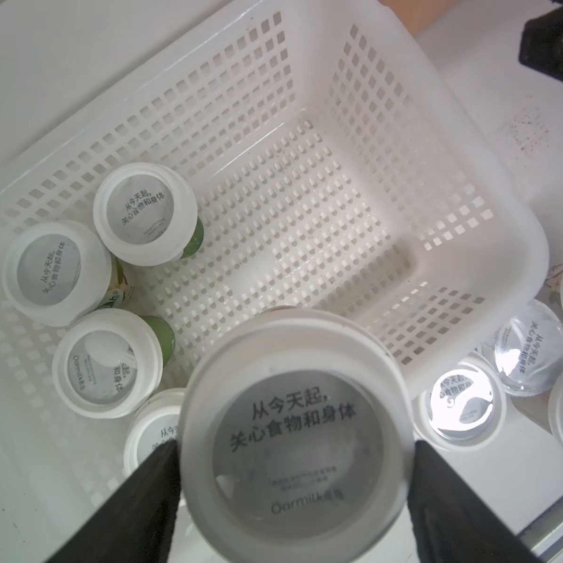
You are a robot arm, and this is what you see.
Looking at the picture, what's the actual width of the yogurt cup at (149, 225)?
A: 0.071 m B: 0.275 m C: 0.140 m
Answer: A
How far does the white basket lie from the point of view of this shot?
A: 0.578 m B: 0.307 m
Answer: B
